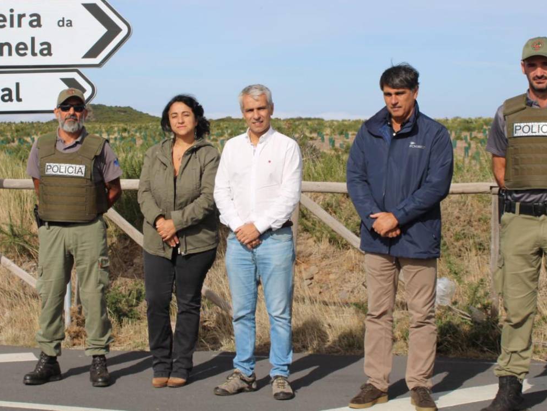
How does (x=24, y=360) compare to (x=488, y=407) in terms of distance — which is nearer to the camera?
(x=488, y=407)

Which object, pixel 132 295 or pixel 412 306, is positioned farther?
pixel 132 295

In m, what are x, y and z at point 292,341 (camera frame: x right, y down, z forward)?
(0.17, 1.19, 7.18)

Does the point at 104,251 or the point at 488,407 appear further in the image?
the point at 104,251

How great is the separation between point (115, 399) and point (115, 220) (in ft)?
8.82

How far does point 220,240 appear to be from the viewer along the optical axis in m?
9.99

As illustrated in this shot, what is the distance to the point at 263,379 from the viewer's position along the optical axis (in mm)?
5953

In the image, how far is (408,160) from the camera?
511cm

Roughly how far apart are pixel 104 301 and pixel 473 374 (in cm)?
276

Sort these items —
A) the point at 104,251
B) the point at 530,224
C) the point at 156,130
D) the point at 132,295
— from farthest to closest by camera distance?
the point at 156,130 → the point at 132,295 → the point at 104,251 → the point at 530,224

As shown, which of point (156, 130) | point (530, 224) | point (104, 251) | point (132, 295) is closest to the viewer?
point (530, 224)

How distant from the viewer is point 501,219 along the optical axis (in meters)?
5.22

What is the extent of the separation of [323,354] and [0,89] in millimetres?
3670

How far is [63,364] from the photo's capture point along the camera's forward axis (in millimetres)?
6473

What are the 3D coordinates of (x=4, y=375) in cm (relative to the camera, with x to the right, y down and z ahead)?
(-203, 127, 611)

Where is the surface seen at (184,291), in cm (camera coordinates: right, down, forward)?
(-63, 61, 577)

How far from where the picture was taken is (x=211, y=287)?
844cm

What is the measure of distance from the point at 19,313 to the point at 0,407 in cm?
290

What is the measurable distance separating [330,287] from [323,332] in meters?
2.35

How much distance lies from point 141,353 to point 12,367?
1080 millimetres

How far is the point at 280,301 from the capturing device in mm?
5459

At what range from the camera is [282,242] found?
5436mm

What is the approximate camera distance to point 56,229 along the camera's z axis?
5920 mm
